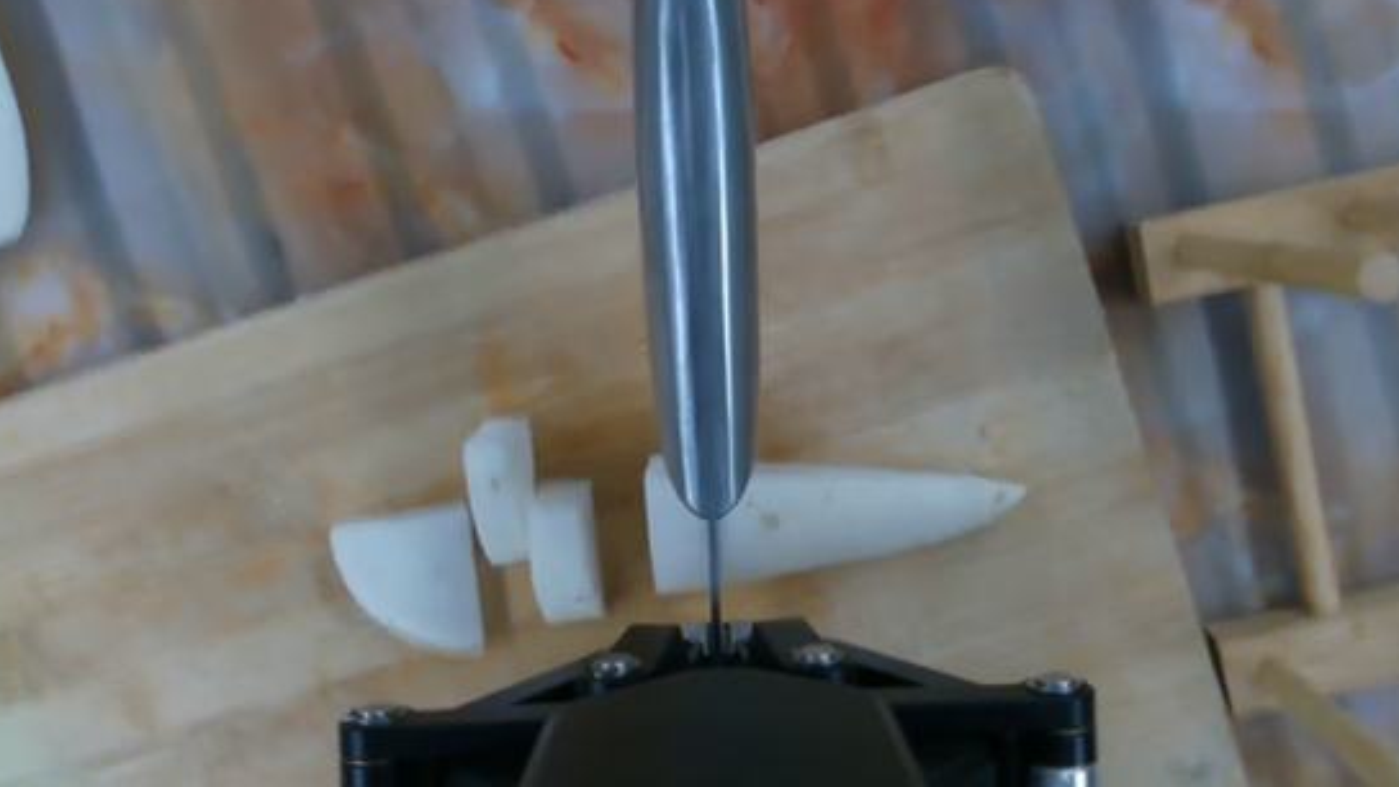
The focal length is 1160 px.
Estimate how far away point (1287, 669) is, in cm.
30.5
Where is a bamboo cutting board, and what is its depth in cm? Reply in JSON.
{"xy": [137, 644], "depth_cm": 31.7}
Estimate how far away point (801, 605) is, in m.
0.309
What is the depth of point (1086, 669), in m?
0.309
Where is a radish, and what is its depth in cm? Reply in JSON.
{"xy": [405, 564], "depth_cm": 30.2}
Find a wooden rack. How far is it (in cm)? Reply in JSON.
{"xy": [1189, 258], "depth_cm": 29.4}
